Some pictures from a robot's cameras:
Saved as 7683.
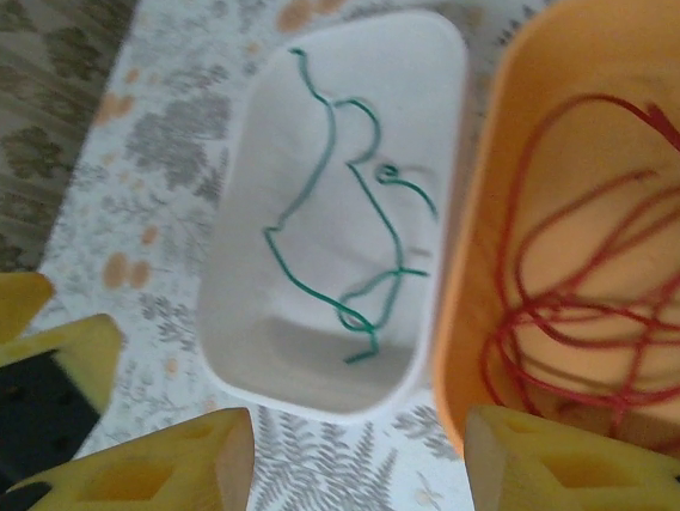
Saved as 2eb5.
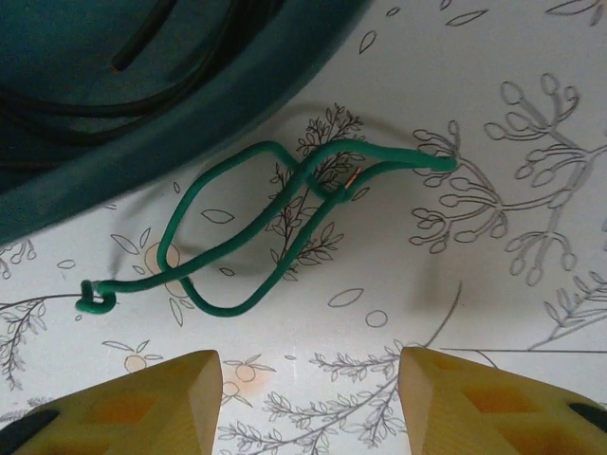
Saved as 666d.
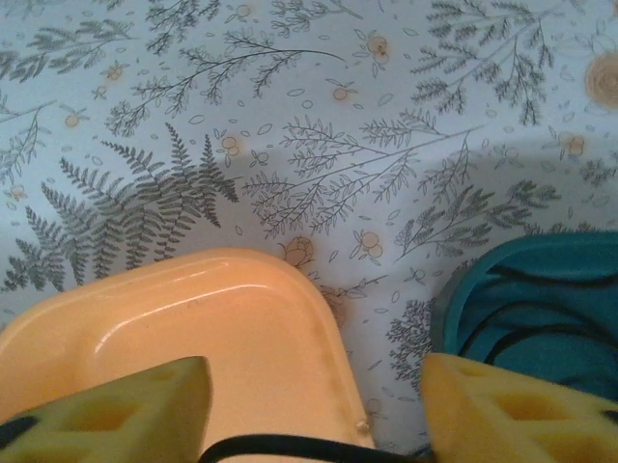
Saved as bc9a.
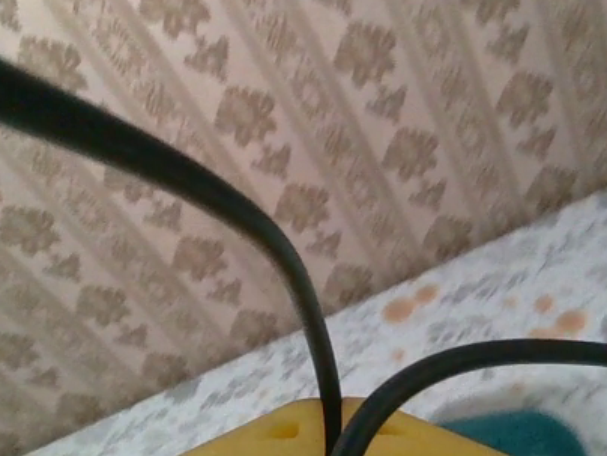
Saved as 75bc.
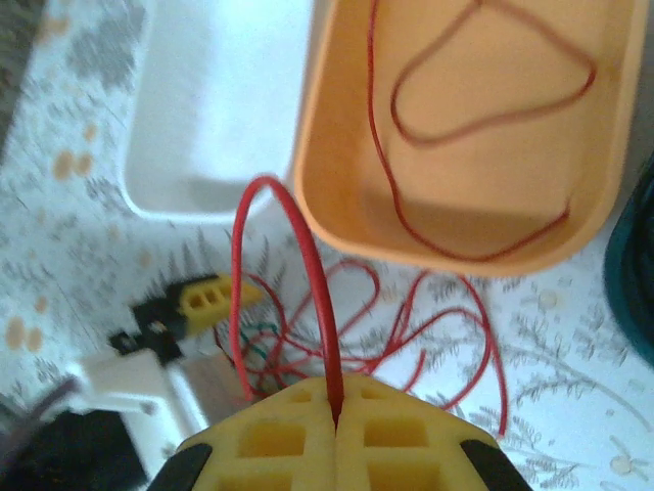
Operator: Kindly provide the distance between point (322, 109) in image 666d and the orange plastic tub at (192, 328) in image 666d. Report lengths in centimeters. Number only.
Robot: 15.8
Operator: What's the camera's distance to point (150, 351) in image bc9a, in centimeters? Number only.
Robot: 79.6
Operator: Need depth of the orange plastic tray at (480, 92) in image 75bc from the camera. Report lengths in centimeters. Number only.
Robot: 26.0
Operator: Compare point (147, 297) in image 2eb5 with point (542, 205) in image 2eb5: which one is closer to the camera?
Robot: point (542, 205) in image 2eb5
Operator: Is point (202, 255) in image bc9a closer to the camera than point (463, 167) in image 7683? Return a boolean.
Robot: false
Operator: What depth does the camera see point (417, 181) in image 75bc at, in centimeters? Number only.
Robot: 27.0
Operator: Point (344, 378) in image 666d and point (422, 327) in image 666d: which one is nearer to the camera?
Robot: point (344, 378) in image 666d
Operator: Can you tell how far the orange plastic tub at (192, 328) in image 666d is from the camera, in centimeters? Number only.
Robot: 22.2
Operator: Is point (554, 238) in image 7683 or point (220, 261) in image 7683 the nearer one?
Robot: point (554, 238) in image 7683
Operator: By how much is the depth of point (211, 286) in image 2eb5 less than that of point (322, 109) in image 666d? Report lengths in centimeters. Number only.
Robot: 12.8
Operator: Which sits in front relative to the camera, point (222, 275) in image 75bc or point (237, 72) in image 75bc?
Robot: point (222, 275) in image 75bc
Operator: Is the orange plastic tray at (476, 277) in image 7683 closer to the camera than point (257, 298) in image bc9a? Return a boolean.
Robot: true
